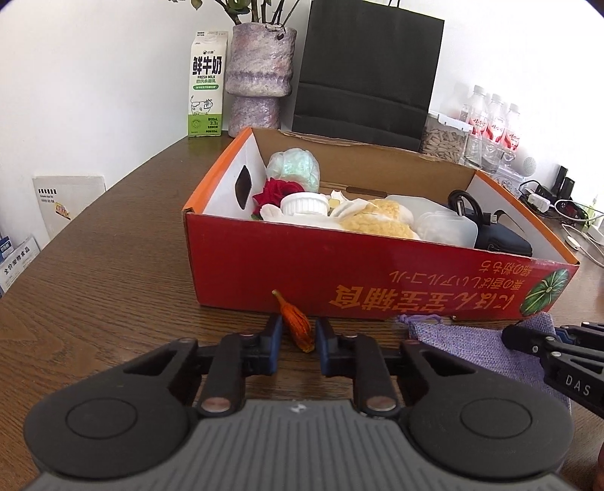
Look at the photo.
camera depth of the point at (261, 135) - 32 cm
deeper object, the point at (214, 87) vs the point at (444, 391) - The point at (214, 87)
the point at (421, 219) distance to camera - 22 cm
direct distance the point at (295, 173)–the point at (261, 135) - 8 cm
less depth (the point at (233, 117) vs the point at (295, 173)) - The point at (295, 173)
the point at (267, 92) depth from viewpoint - 46 cm
